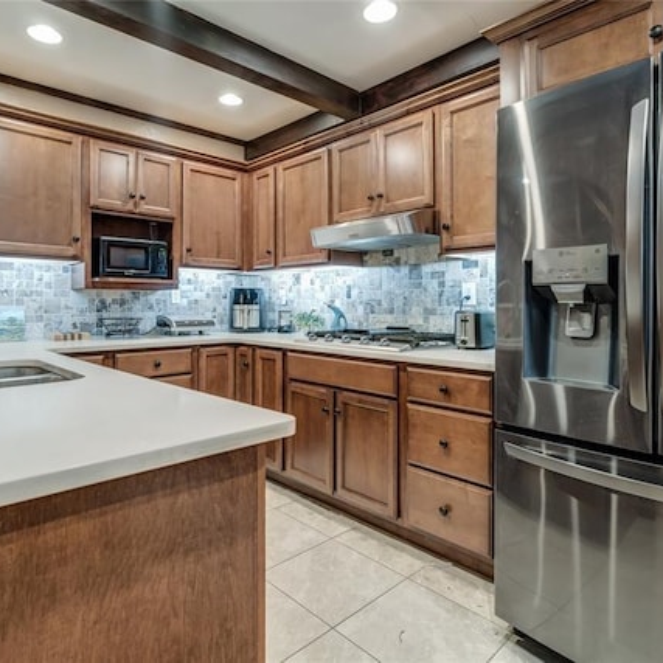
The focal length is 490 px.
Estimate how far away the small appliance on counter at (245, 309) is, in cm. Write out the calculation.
Opposite edges: (245, 287), (245, 331)
Physical span ≈ 34.8 cm
Span in pixels = 331 − 287 = 44 px
Distance = focal length × physical span / span in pixels = 490 × 34.8 / 44 = 387.5 cm
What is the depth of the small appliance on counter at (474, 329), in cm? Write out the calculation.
Opposite edges: (454, 329), (494, 329)
Physical span ≈ 20.3 cm
Span in pixels = 494 − 454 = 40 px
Distance = focal length × physical span / span in pixels = 490 × 20.3 / 40 = 248.7 cm
